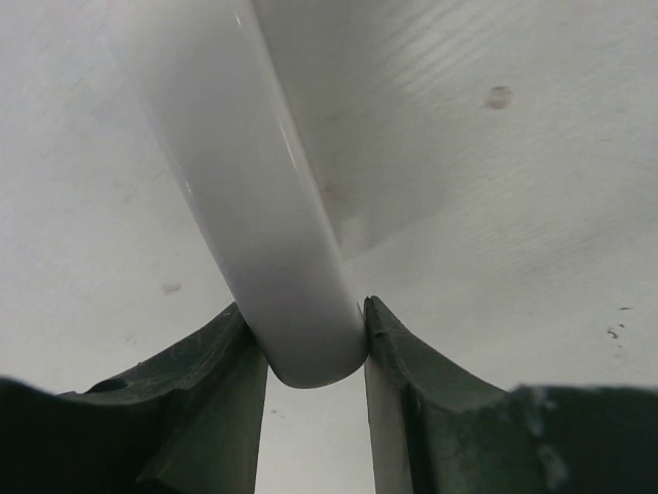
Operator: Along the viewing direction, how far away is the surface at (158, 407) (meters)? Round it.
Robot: Around 0.06 m
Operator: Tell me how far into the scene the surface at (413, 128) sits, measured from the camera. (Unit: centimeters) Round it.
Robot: Around 14 cm
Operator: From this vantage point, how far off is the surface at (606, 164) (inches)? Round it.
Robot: Around 6 in
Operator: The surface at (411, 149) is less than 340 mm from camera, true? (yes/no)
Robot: Yes
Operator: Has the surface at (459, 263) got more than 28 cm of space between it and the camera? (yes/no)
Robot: No
